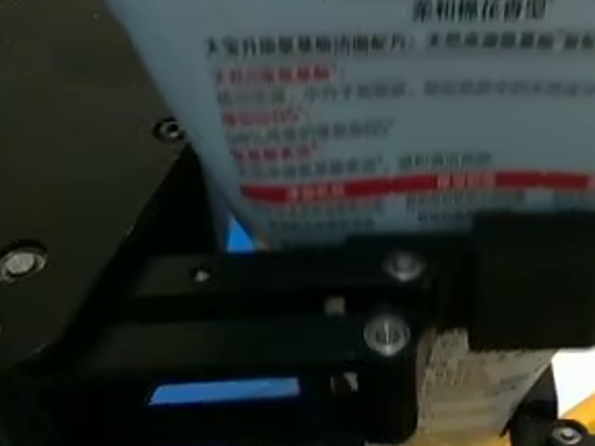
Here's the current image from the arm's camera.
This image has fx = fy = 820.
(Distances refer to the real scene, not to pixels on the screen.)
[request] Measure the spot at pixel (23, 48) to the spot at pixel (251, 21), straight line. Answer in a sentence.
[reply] The estimated distance from the spot at pixel (251, 21) to the spot at pixel (23, 48) is 5.6 centimeters.
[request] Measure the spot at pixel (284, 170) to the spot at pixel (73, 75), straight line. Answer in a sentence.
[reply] The estimated distance from the spot at pixel (73, 75) to the spot at pixel (284, 170) is 3.8 centimeters.
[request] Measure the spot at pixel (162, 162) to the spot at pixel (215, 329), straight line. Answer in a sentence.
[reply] The estimated distance from the spot at pixel (215, 329) to the spot at pixel (162, 162) is 2.3 centimeters.
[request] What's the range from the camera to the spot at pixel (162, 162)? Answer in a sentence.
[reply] From the lens, the spot at pixel (162, 162) is about 10.0 centimeters away.
